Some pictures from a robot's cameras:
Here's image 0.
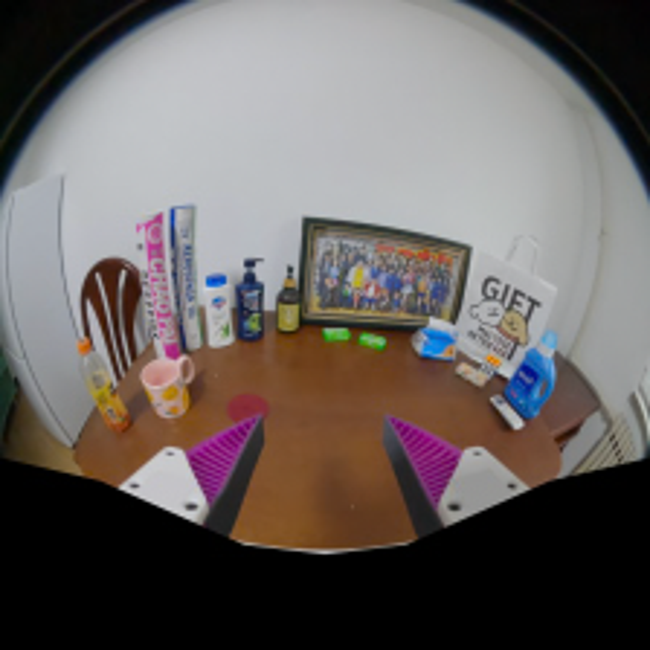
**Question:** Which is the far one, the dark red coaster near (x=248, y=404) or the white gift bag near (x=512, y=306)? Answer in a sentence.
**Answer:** Between the dark red coaster near (x=248, y=404) and the white gift bag near (x=512, y=306), the more distant from the lens is the white gift bag.

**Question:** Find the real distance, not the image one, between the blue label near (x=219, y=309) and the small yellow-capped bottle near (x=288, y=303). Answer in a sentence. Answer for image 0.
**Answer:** Between the blue label near (x=219, y=309) and the small yellow-capped bottle near (x=288, y=303), the distance is 20.6 cm.

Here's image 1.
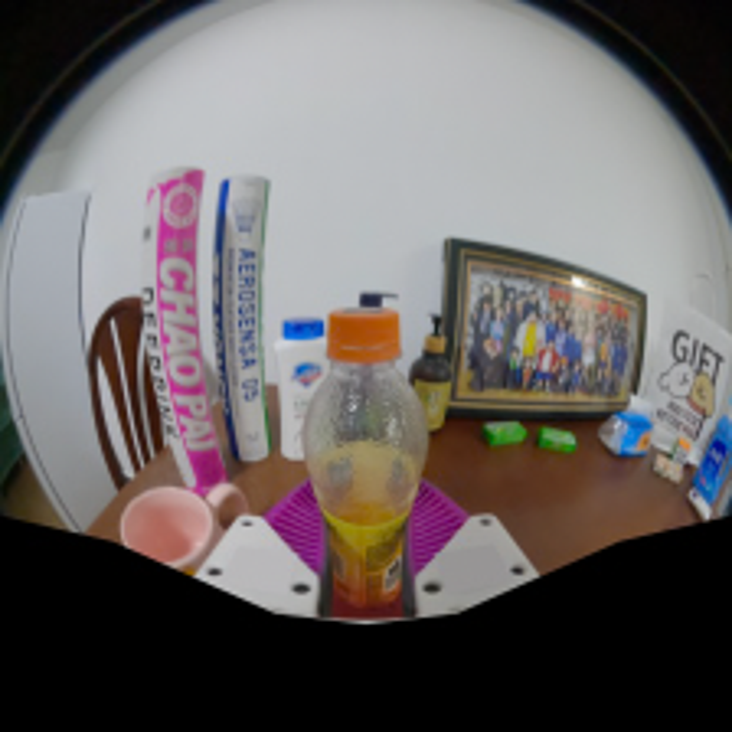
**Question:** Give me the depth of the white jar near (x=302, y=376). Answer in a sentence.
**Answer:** The camera is separated from the white jar near (x=302, y=376) by 36.8 cm.

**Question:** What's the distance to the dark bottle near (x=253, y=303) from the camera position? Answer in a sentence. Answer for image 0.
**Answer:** The picture puts the dark bottle near (x=253, y=303) at a depth of 67.1 cm.

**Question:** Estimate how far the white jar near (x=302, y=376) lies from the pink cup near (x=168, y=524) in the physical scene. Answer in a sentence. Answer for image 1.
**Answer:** The pink cup near (x=168, y=524) and the white jar near (x=302, y=376) sit about 25.0 cm from each other.

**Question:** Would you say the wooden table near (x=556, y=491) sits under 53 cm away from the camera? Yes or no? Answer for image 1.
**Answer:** Yes

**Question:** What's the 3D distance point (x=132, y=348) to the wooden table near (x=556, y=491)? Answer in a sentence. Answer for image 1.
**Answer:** Going straight from point (x=132, y=348) to the wooden table near (x=556, y=491) covers 91.9 cm.

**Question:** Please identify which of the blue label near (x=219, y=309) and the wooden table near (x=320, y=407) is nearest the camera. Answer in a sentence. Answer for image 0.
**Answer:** Of the two, the blue label near (x=219, y=309) and the wooden table near (x=320, y=407), the one nearest the camera is the wooden table.

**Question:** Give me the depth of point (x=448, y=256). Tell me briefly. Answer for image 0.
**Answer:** From the lens, point (x=448, y=256) is about 81.6 cm away.

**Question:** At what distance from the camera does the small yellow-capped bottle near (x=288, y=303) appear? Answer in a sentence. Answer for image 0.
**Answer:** From where the picture was taken, the small yellow-capped bottle near (x=288, y=303) is about 74.0 cm away.

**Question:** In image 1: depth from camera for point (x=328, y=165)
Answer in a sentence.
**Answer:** Seen from the camera, point (x=328, y=165) lies at a depth of 50.0 cm.

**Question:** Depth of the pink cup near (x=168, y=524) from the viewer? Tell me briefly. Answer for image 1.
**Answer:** The depth of the pink cup near (x=168, y=524) is 18.7 cm.

